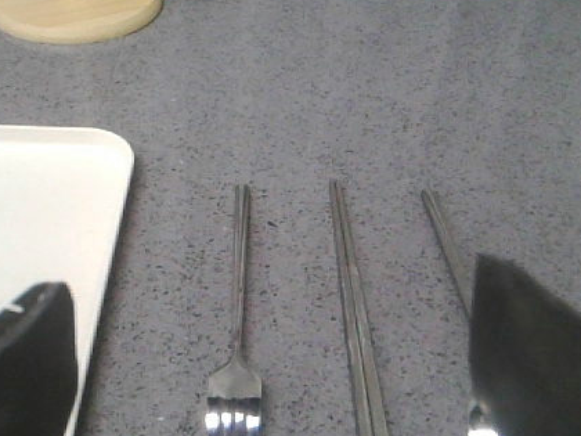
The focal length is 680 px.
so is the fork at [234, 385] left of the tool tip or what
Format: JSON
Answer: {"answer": true}
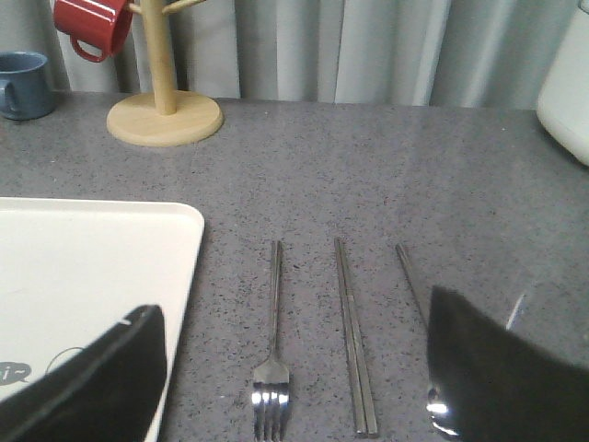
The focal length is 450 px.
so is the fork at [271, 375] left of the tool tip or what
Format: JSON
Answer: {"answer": true}
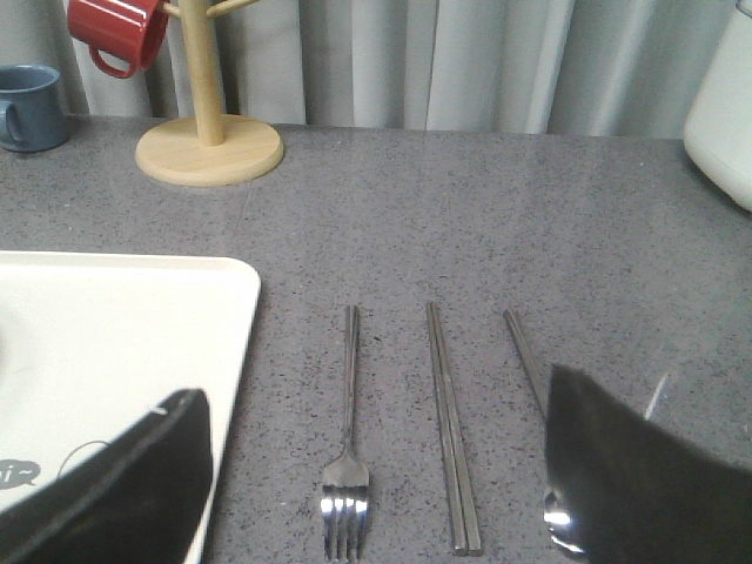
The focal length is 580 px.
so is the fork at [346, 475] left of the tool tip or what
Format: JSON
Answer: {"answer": true}
